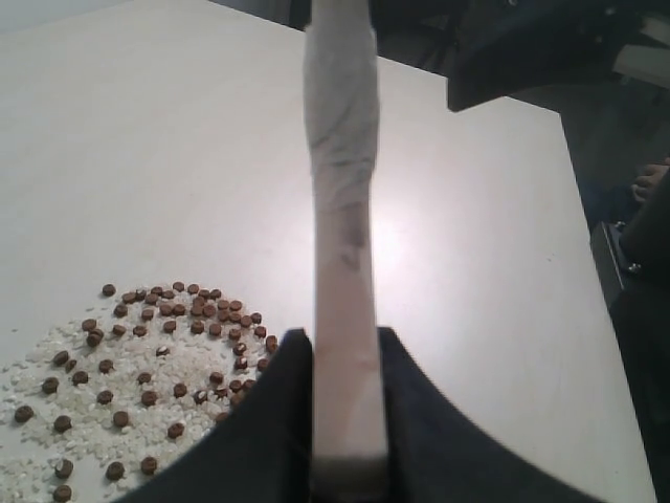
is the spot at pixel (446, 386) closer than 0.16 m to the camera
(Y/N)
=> N
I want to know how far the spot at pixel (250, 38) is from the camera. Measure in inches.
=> 30.9
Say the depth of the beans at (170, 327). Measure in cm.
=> 31.1
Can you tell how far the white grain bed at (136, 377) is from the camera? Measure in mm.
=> 281
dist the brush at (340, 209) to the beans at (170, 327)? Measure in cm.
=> 24.1
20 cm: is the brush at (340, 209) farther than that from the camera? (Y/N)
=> N
